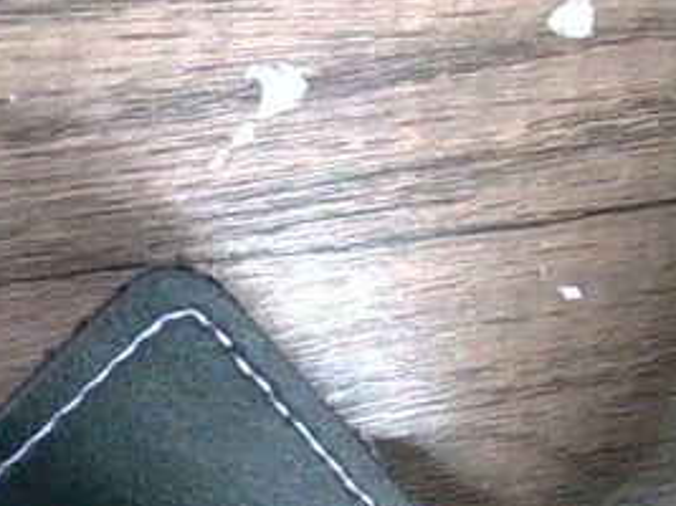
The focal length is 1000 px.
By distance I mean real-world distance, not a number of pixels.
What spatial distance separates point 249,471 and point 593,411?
0.052 metres

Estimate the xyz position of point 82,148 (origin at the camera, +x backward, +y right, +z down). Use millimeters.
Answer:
(-95, -24, -10)

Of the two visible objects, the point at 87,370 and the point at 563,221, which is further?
the point at 563,221

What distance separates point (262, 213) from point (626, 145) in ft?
0.141

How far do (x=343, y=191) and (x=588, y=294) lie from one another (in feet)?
0.111

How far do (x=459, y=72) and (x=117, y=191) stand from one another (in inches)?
1.47

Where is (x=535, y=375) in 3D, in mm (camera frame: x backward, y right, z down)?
(-119, 24, 15)

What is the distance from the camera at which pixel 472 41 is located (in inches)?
4.19

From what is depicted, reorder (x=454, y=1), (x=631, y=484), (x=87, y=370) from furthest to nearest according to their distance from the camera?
1. (x=631, y=484)
2. (x=454, y=1)
3. (x=87, y=370)

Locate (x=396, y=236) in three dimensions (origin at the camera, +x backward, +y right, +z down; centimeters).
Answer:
(-10.8, 0.6, -0.2)

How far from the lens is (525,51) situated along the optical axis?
4.28 inches

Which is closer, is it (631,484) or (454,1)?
(454,1)

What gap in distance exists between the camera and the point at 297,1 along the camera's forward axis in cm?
9.9

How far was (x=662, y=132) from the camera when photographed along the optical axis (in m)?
0.117

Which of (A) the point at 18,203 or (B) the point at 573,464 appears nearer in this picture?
(A) the point at 18,203

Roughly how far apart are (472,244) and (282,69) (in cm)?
2.9

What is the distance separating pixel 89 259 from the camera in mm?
98

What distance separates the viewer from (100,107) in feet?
0.313

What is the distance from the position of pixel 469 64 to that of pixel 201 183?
3.1 centimetres

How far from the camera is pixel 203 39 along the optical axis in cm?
9.7

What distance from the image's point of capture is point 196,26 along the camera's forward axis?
3.81 inches

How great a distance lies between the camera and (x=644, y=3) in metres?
0.112

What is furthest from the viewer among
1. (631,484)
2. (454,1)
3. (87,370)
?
(631,484)
